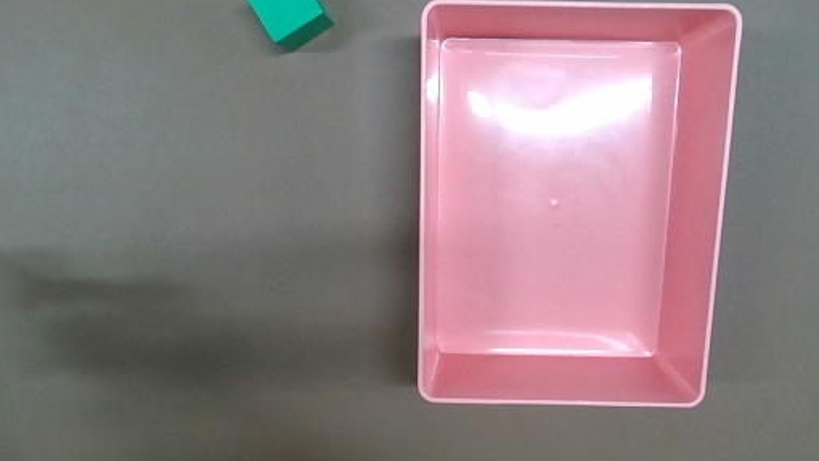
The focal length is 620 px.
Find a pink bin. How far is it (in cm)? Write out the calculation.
Location: (575, 392)
Endpoints: (575, 403), (581, 4)
Apparent span = √((581 - 575)² + (403 - 4)²) = 399 px
True span ≈ 32.2 cm
Depth = focal length × true span / apparent span = 620 × 32.2 / 399 = 50.0 cm
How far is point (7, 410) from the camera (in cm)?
63.9
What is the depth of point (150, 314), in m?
0.62
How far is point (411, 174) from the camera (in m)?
0.58
